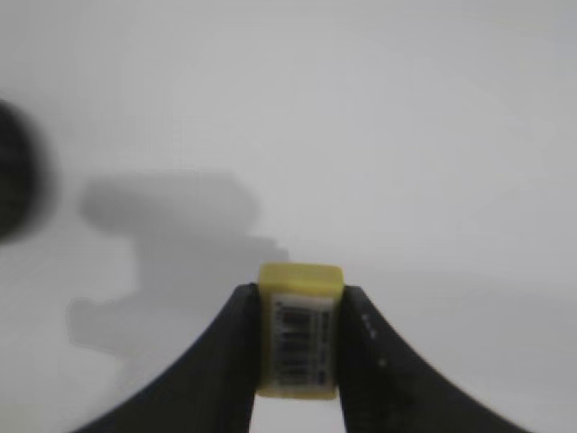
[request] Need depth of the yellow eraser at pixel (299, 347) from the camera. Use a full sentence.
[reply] Measured from the camera, the yellow eraser at pixel (299, 347) is 109 mm away.
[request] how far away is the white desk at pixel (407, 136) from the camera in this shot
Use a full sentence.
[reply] Looking through the camera, the white desk at pixel (407, 136) is about 198 mm away.
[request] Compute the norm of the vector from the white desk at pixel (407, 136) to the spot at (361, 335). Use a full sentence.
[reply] Measured point to point, the white desk at pixel (407, 136) and the spot at (361, 335) are 127 mm apart.
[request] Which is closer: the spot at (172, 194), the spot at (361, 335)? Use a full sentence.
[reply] Of the spot at (361, 335) and the spot at (172, 194), the one nearer the lens is the spot at (361, 335).
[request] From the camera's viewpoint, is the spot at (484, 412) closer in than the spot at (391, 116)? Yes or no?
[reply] Yes
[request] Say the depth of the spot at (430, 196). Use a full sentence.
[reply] Judging by eye, the spot at (430, 196) is 199 mm from the camera.
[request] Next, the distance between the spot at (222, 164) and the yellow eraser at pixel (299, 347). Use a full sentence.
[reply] distance from the spot at (222, 164) to the yellow eraser at pixel (299, 347) is roughly 125 mm
